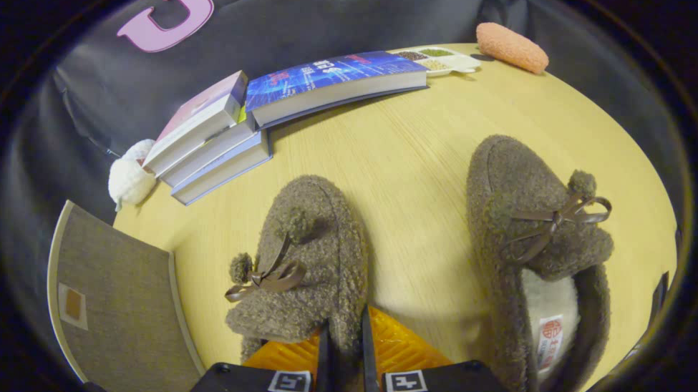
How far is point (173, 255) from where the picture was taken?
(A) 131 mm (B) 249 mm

B

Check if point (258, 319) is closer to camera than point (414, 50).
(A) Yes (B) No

A

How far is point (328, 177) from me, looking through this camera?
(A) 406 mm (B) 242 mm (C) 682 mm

B

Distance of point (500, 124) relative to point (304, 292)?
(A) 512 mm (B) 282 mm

B

